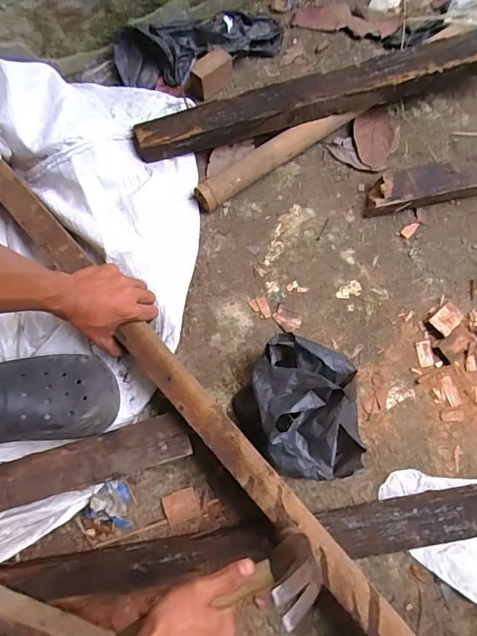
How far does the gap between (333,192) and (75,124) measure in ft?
1.43

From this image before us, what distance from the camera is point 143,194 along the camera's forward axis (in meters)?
0.67

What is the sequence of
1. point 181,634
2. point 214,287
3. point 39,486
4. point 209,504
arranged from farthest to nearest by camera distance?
point 214,287 > point 209,504 > point 39,486 > point 181,634

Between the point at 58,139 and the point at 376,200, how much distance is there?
510 mm

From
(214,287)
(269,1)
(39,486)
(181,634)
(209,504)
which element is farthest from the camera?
(269,1)

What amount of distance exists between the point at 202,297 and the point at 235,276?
65mm

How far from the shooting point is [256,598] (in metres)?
0.61

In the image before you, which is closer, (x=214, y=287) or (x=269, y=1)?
(x=214, y=287)

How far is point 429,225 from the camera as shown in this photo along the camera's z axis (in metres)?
0.76

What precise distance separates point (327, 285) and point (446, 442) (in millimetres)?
302

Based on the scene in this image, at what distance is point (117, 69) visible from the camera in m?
0.76

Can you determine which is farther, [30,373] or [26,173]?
[26,173]

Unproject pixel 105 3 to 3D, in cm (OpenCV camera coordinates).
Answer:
(-22.3, -52.9, 69.5)

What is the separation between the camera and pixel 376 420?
2.214ft

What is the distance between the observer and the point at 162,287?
643 mm

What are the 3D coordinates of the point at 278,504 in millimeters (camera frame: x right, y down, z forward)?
(50, 229, 544)

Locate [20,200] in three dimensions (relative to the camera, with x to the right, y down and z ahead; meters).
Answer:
(-0.319, -0.173, 0.617)

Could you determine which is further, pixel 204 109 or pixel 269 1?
pixel 269 1

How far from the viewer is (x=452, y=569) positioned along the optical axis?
2.074ft

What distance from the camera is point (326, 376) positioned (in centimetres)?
59.5

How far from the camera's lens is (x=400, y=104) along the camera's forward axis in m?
0.79

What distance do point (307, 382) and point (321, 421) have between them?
52 millimetres

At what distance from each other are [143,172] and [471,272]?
0.58m
